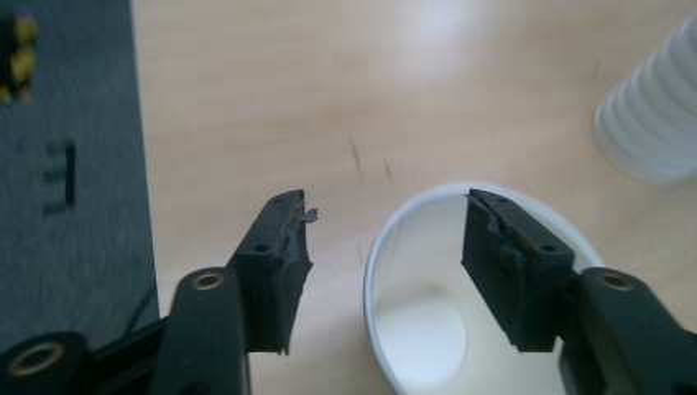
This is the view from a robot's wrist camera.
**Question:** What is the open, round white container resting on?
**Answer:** A light wooden surface

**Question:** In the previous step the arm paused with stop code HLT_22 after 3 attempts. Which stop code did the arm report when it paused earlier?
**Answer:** The arm reported stop code HLT_22.

**Question:** Roughly how far is the cup at pixel (426, 328) from the spot at (646, 234) in the actual scene? Give it in centimeters.
**Answer:** 18.7 centimetres

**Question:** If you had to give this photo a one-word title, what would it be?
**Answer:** Gripper

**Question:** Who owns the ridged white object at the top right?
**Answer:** Can't tell from the photo

**Question:** Estimate how far from the lens the cup at pixel (426, 328) is. Give it in centimeters.
**Answer:** 22.4 centimetres

